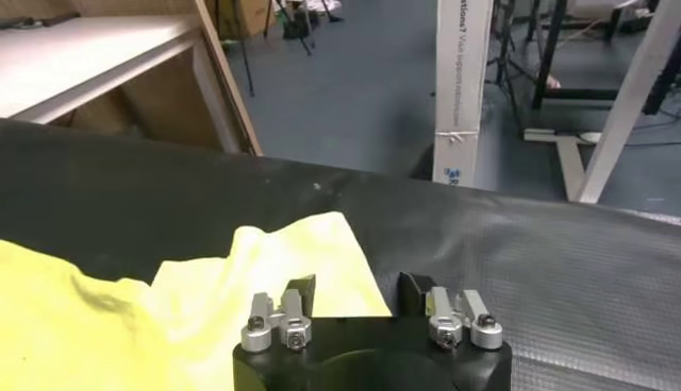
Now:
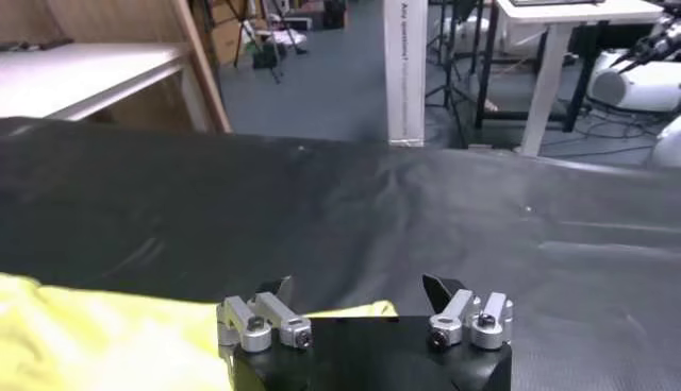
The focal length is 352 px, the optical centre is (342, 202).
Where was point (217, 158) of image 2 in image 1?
[191, 200]
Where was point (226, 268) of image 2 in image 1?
out of view
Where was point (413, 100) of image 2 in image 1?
[469, 85]
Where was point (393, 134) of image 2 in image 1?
[441, 124]
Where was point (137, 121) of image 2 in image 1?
[154, 103]
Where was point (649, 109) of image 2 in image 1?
out of view
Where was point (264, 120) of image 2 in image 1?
[294, 97]
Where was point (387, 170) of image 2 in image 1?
[460, 248]
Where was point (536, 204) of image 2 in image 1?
out of view
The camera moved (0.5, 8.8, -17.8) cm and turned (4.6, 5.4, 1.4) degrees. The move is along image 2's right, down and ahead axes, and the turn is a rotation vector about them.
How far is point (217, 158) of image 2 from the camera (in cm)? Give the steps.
In image 1: (191, 200)
Lens distortion: small
Without the rotation = (191, 200) rotated by (-4.6, -5.4, -1.4) degrees = (150, 233)
Shift in y = 233 − 158 = 75 px
Pixels from centre = 233 − 202 = 31 px
Depth = (focal length × move down − pixels from centre × move ahead) ÷ shift = (352 × 8.8 − 31 × (-17.8)) ÷ 75 = (3097.6 − (-551.8)) ÷ 75 = 3649.4 ÷ 75 = 48.7 cm
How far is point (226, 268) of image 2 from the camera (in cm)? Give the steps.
In image 1: out of view, so can't triangulate
Depth ≈ 32.0 cm
